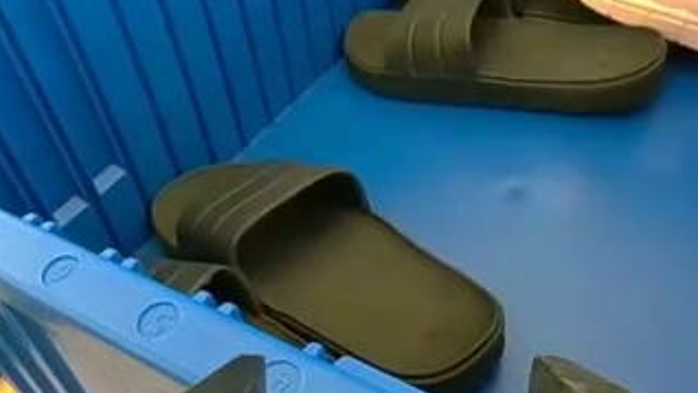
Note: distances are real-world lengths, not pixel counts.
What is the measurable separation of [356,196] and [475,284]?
85 millimetres

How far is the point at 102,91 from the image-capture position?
1.317ft

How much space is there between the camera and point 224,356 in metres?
0.139

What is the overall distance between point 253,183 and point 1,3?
0.155m

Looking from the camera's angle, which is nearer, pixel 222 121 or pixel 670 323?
pixel 670 323

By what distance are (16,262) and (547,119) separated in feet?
1.346

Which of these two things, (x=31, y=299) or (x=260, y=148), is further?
(x=260, y=148)

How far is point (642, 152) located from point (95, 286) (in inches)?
15.82

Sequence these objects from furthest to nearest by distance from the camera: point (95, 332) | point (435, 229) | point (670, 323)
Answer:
point (435, 229)
point (670, 323)
point (95, 332)

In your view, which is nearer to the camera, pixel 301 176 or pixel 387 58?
pixel 301 176

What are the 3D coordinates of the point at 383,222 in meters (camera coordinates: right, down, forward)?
(0.019, 0.016, 0.418)

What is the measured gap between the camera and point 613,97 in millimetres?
483

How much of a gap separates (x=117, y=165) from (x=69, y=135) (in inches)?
1.65

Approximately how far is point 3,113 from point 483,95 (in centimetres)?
31.2

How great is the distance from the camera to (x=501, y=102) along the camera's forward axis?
51.3 centimetres

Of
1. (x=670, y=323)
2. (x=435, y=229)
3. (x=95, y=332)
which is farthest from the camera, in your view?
(x=435, y=229)

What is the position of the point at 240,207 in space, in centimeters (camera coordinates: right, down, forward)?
(-6.0, 0.7, 38.9)

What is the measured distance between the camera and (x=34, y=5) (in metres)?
0.355

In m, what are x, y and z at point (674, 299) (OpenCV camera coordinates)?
(0.173, 0.055, 0.380)

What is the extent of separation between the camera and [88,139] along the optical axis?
40.2 cm

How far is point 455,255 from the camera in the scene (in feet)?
1.387

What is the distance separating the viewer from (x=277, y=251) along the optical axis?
38.9 cm

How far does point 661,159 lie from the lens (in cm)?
46.2
